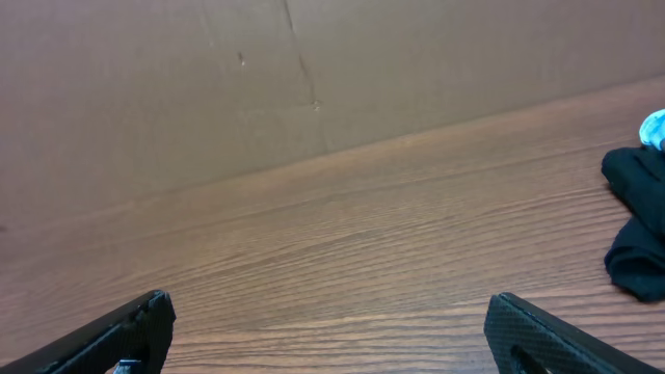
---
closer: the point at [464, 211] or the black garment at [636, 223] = black garment at [636, 223]
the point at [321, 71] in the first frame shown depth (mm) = 563
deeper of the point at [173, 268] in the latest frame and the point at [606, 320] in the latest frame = point at [173, 268] in the latest frame
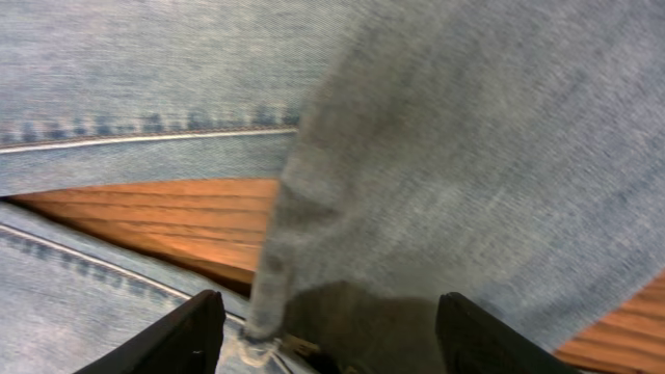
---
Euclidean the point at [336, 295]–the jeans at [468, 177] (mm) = 81
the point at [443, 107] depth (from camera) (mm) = 141
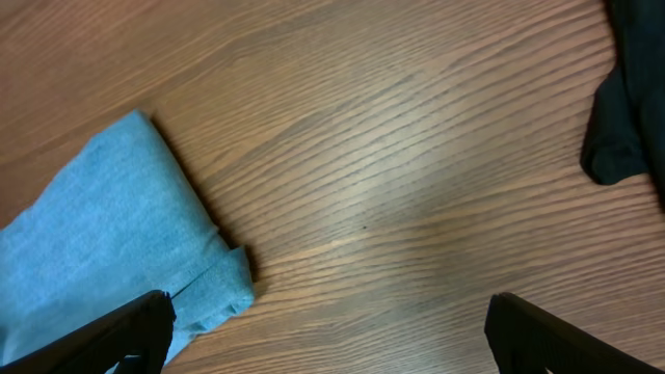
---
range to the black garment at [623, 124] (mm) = 249
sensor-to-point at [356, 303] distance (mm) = 313
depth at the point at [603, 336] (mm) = 268
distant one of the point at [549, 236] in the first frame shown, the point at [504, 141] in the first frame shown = point at [504, 141] in the first frame shown
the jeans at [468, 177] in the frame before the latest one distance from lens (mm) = 146
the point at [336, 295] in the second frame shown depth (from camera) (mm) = 160
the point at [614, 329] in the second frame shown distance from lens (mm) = 151
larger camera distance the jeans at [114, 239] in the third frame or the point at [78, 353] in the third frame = jeans at [114, 239] in the third frame
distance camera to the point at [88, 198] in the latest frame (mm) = 320
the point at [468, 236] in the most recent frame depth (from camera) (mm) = 291
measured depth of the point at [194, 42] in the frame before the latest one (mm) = 145
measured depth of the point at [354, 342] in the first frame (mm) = 278
